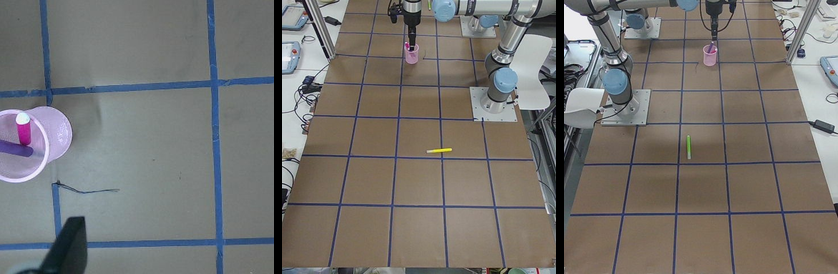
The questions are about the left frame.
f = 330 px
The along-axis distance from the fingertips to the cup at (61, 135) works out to 30 cm.
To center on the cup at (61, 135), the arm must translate left.
